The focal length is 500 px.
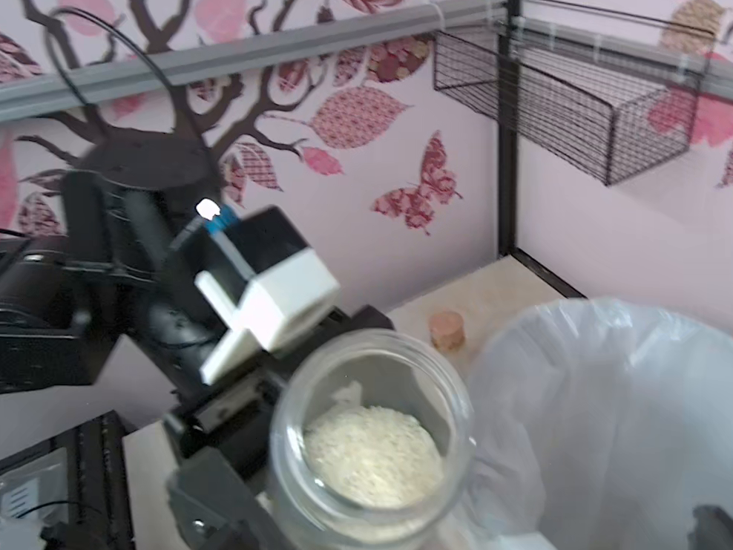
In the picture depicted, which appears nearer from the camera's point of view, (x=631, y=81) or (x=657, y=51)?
(x=657, y=51)

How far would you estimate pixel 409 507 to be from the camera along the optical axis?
8.54 inches

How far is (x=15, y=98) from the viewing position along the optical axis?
59.8 centimetres

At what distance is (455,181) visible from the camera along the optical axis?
899mm

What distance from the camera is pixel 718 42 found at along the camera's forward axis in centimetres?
50.5

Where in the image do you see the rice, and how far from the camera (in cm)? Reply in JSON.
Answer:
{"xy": [375, 467], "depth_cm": 23.5}

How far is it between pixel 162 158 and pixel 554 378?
1.134 ft

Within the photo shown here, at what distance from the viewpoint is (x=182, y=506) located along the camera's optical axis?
0.803 ft

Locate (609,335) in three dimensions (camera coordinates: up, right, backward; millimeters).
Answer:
(-52, 223, -423)

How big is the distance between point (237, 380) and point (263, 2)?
531mm

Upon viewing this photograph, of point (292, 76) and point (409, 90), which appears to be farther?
point (409, 90)

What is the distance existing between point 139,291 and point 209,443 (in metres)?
0.090

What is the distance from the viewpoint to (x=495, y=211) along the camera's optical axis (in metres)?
0.969

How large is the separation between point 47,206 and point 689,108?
79.3cm

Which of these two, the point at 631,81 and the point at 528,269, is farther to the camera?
the point at 528,269

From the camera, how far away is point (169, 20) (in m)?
0.629

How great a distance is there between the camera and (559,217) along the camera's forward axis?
2.819 feet

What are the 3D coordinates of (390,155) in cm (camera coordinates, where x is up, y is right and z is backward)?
(18.4, 4.6, -82.6)
